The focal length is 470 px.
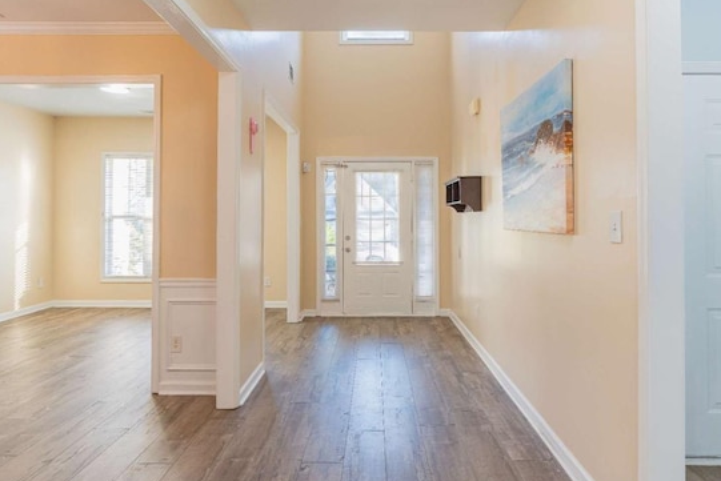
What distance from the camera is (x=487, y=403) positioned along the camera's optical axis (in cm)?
306

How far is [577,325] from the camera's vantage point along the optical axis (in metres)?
2.09

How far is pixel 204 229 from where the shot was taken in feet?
10.9

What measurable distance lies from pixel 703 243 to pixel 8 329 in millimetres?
6647

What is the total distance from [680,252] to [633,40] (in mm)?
760

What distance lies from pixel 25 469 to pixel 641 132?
304cm

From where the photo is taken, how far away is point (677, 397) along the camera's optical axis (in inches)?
60.2

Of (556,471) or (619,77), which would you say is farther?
(556,471)

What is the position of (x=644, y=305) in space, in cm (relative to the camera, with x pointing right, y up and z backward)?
(97, -22, -155)

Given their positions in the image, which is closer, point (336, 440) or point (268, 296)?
point (336, 440)

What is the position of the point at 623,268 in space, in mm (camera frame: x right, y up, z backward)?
(973, -104, -1693)

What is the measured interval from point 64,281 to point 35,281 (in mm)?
403

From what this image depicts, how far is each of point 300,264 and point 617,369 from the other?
15.6ft

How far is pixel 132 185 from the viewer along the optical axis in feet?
23.1

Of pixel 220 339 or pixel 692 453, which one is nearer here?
pixel 692 453

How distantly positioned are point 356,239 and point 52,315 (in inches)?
163

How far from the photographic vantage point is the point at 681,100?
155 centimetres

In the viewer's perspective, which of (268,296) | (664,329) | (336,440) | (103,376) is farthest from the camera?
(268,296)

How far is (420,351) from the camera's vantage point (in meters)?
4.43

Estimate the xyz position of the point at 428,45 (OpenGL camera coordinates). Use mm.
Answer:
(917, 2606, -6310)

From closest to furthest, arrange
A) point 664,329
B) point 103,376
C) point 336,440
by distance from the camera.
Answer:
point 664,329
point 336,440
point 103,376

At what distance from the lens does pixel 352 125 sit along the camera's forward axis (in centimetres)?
634

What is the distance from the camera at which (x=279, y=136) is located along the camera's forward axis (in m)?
6.89
